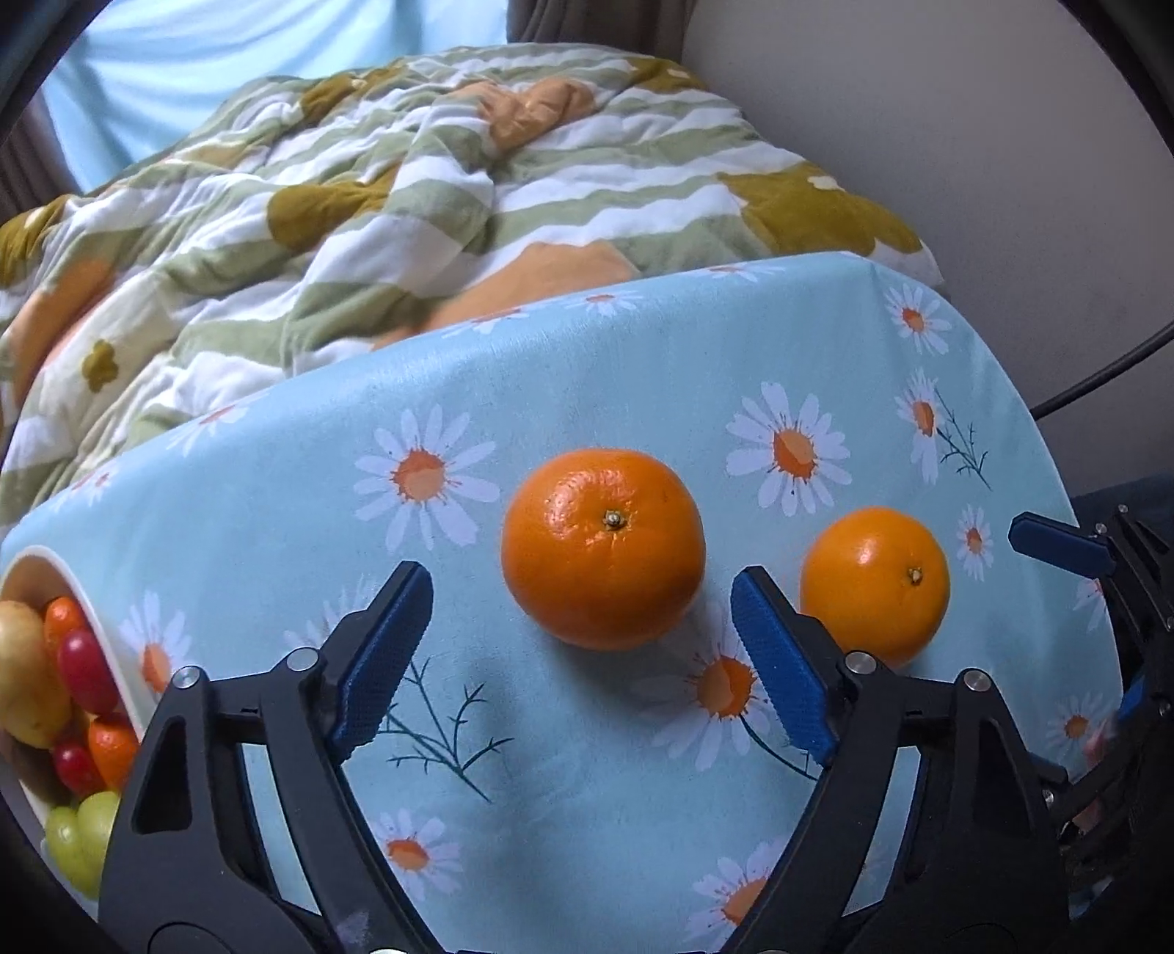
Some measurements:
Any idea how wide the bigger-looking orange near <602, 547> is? roughly 5.5 centimeters
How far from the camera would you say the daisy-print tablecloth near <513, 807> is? roughly 11.2 centimeters
